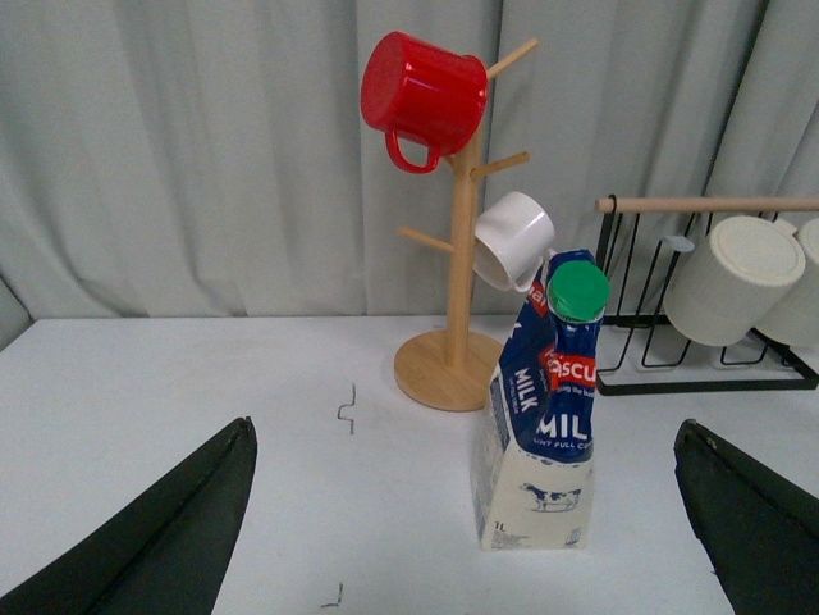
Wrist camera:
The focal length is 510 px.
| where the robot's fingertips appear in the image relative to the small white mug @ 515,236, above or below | below |
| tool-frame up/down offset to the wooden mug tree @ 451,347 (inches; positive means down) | +8 |
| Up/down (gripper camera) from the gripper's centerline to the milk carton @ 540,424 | down |
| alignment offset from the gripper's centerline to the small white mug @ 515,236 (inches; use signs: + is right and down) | (+3, +4) |
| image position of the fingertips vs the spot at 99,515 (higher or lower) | higher |
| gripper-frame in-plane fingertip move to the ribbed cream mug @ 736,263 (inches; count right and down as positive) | (+10, +4) |
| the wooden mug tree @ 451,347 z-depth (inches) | 20 |
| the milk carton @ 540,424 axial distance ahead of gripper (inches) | 5 |
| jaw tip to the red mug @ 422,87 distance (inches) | 11 |
